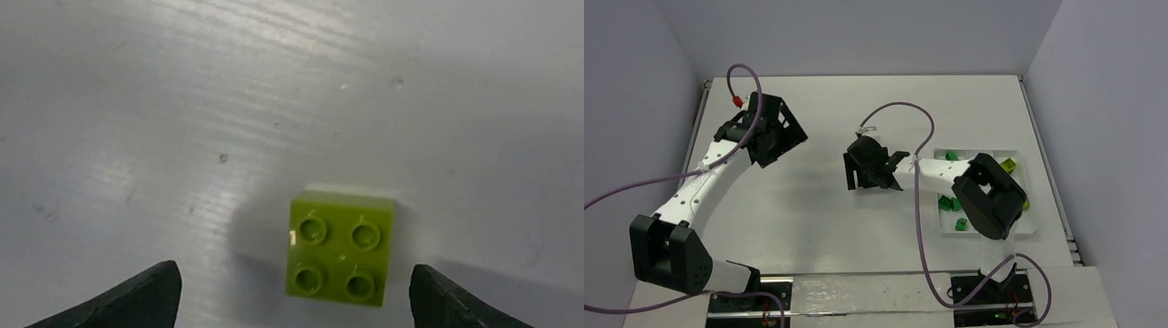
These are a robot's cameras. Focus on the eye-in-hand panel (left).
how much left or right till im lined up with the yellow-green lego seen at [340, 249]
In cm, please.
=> 1.5 centimetres to the right
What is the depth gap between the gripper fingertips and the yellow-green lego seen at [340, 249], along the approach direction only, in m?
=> 0.007 metres
